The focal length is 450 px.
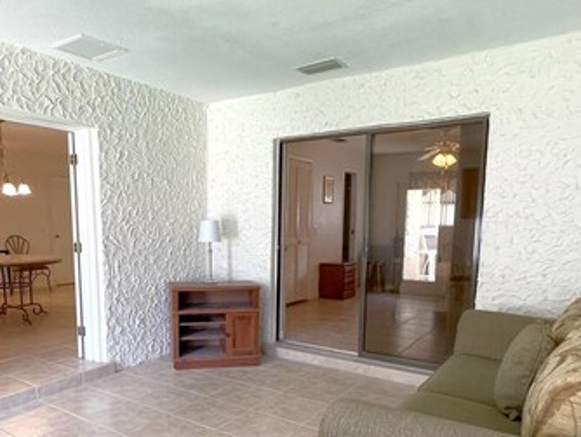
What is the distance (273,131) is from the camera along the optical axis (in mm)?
4434

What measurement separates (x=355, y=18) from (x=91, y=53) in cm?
180

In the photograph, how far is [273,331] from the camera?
14.7 ft

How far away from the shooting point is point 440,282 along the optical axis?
401 cm

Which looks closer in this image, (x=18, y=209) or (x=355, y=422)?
(x=355, y=422)

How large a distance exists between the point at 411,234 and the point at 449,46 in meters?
1.51

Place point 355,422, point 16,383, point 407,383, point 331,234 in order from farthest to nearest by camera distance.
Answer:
point 331,234 > point 407,383 > point 16,383 > point 355,422

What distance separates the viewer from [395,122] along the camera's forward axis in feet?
12.8

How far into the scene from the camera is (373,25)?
9.99 ft

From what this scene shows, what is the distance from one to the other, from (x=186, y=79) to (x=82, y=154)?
3.53ft

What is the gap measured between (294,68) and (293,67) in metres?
0.05

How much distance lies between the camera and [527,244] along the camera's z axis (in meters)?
3.44

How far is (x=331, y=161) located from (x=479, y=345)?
4561mm

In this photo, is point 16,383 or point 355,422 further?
point 16,383

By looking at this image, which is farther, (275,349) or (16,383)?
(275,349)

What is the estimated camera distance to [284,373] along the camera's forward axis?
3858 millimetres

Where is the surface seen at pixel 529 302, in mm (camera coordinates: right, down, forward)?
(1658, 627, 3421)

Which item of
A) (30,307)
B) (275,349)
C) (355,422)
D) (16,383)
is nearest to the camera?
(355,422)

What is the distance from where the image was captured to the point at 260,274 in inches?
177

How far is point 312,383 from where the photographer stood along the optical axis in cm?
361

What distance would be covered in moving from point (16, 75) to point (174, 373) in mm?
2586

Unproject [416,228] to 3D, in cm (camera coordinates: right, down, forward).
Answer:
(107, 13, 420)

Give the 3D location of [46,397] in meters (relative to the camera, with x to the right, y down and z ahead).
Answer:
(-1.85, 1.35, 3.03)
